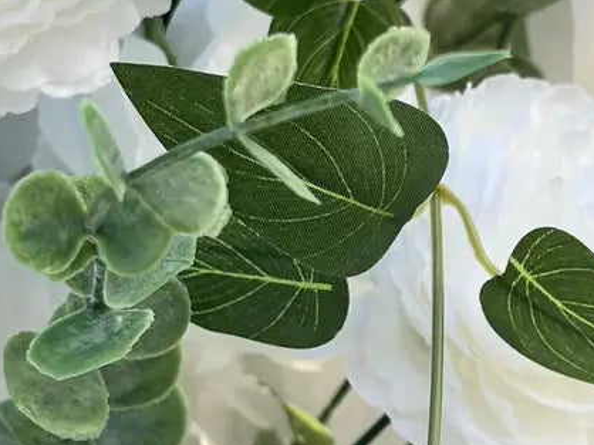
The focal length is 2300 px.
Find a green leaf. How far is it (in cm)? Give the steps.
Position in the image: (320, 157)
Opposite edges: (115, 74), (412, 213)
Apparent size = sqrt((412 - 115)^2 + (213 - 74)^2) = 328 px
Real size ≈ 5.5 cm
Distance from the camera = focal length * real size / apparent size = 2300 * 5.5 / 328 = 38.6 cm
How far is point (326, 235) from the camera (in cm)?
39.0
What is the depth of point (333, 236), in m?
0.391
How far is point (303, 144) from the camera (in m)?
0.378
